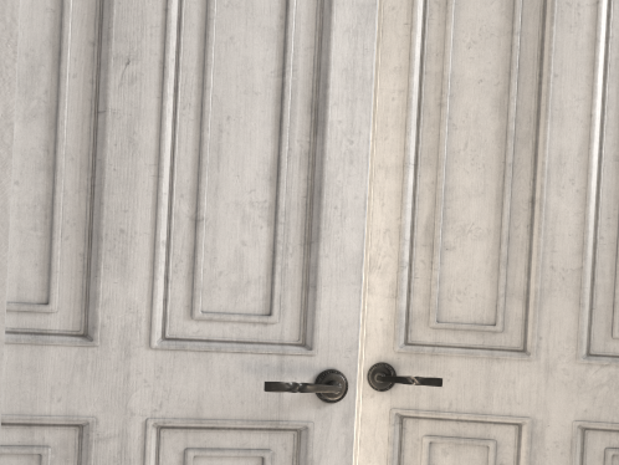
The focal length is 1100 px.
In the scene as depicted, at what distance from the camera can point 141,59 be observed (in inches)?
98.3

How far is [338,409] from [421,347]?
1.59 ft

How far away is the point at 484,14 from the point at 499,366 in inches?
37.4

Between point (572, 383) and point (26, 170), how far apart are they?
4.84 ft

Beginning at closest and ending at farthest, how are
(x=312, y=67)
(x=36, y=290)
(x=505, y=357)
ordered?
(x=36, y=290), (x=312, y=67), (x=505, y=357)

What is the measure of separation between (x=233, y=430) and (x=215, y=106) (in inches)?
29.1

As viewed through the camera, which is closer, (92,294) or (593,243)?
(92,294)

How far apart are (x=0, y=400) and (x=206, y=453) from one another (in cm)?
46

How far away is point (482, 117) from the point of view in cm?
299

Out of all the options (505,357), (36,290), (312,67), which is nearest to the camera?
(36,290)

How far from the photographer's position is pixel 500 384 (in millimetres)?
2911

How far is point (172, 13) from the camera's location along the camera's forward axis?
8.24ft

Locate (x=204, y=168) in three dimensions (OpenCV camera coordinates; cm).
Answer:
(-23, -14, 253)

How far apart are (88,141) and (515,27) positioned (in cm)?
120

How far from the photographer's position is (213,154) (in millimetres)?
2542

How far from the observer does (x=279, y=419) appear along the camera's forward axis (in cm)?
252

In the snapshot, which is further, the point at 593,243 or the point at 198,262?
the point at 593,243

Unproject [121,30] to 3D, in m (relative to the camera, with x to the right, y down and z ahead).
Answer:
(-0.41, -0.44, 2.49)

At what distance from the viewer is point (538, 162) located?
9.67ft

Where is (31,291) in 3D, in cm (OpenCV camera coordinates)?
(-60, 13, 244)

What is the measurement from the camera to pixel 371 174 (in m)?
3.05

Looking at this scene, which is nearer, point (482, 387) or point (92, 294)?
point (92, 294)

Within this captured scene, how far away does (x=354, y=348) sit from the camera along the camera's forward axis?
101 inches
